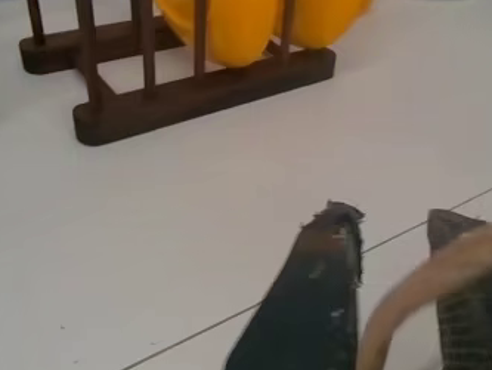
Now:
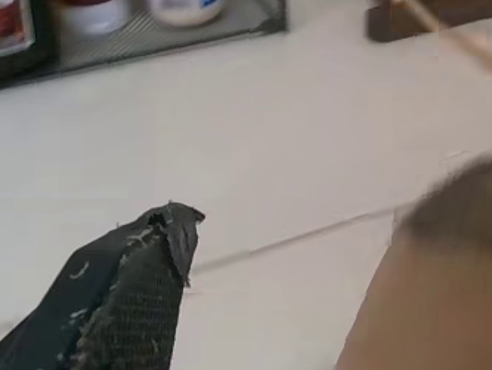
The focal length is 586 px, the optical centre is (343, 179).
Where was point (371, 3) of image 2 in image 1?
[84, 96]
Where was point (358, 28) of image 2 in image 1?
[67, 128]
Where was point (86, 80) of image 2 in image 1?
out of view
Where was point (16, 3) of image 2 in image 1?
out of view
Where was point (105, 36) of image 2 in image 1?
out of view
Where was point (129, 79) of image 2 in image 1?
out of view
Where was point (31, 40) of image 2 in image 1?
out of view
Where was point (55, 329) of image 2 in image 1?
on the gripper
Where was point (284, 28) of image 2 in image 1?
out of view
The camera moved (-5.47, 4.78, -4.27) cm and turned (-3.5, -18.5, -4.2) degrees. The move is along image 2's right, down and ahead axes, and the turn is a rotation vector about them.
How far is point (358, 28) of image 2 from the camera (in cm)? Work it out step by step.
In image 1: (67, 128)
Lens distortion: small
With the camera's turn undone = (67, 128) rotated by (3.5, 18.5, 4.2) degrees = (278, 86)
Parallax in x = 278 - 358 = -80 px
Pixels from centre = 278 - 343 = -65 px
Depth = (focal length · move right - pixels from centre · move ahead) / parallax = (586 · (-5.47) - (-65) · (-4.27)) / (-80) = (-3205.42 - 277.55) / (-80) = -3482.97 / (-80) = 43.5 cm
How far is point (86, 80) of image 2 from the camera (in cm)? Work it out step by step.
In image 1: out of view, so can't triangulate
Depth by eye ≈ 39.3 cm
